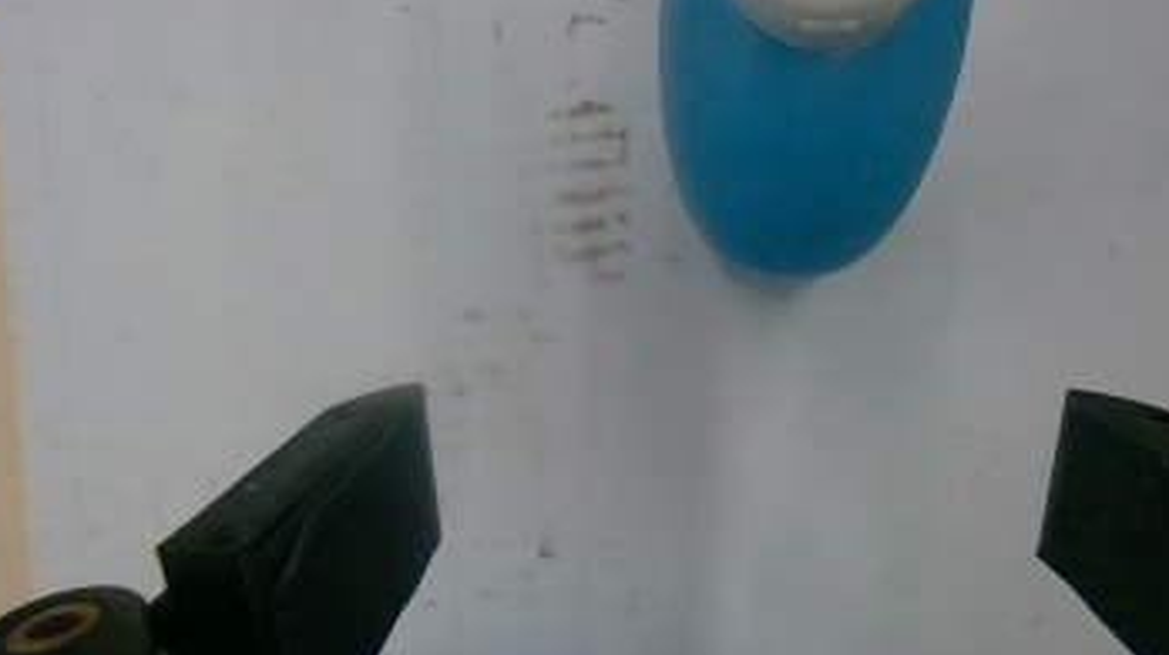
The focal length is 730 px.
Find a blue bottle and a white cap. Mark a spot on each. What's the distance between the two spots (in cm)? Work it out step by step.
Blue bottle: at (801, 125), depth ~ 11.4 cm
White cap: at (821, 8), depth ~ 9.8 cm
Difference in the image plane ~ 1.0 cm
Depth difference = 11.4 - 9.8 = 1.6 cm
Straight-line distance = sqrt(difference in the image plane**2 + depth difference**2) = sqrt(1.0**2 + 1.6**2) = 1.9 cm
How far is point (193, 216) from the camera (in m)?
0.31
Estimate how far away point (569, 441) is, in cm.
30.0
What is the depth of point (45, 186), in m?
0.32
